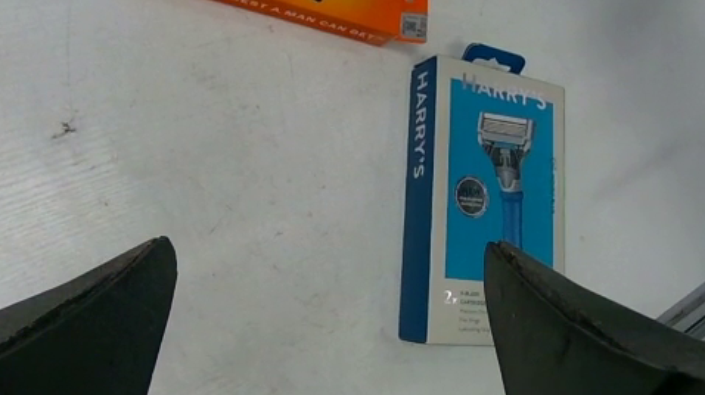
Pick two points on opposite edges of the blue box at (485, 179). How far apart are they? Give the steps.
Actual span ~ 18.5 cm
Edge pixels: (478, 343), (491, 68)
Span in the image = sqrt((491 - 478)**2 + (343 - 68)**2) = 275 px
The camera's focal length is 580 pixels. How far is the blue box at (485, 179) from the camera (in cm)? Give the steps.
Distance = focal length * actual span / span in the image = 580 * 18.5 / 275 = 39.0 cm
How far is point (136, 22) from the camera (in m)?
0.336
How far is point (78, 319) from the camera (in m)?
0.097
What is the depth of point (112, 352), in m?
0.110
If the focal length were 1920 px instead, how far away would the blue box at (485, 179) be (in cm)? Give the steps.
Distance = focal length * actual span / span in the image = 1920 * 18.5 / 275 = 129.2 cm
